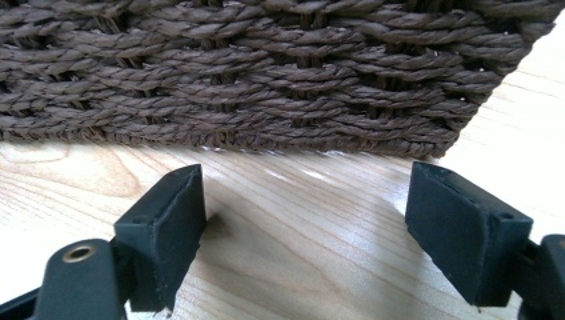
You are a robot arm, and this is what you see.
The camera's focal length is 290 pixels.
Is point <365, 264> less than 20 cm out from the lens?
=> yes
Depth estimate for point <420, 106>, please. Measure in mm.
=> Point <420, 106> sits 87 mm from the camera.
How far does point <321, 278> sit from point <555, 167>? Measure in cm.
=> The real-world distance between point <555, 167> and point <321, 278> is approximately 10.9 cm.
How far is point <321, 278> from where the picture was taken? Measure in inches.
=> The z-distance from the camera to point <321, 278> is 3.9 in.
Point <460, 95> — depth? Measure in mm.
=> From where the picture was taken, point <460, 95> is about 84 mm away.
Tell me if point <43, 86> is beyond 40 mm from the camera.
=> yes
